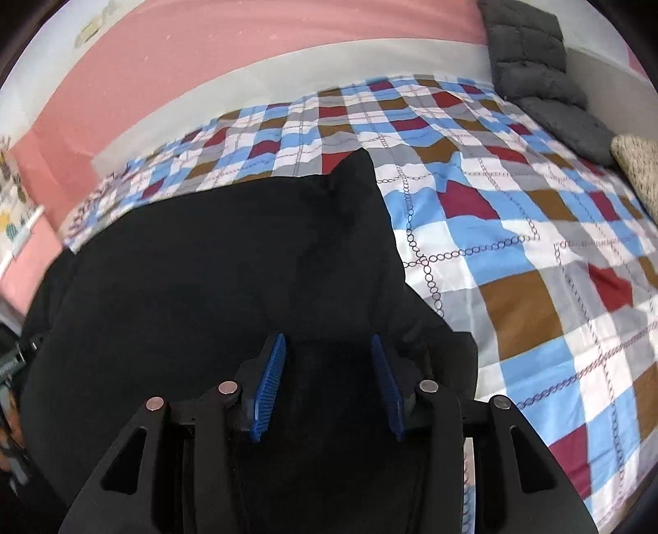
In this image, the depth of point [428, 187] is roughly 27 cm.
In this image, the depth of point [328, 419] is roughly 11 cm.
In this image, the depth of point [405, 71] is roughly 57 cm.
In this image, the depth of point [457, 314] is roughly 18 cm.
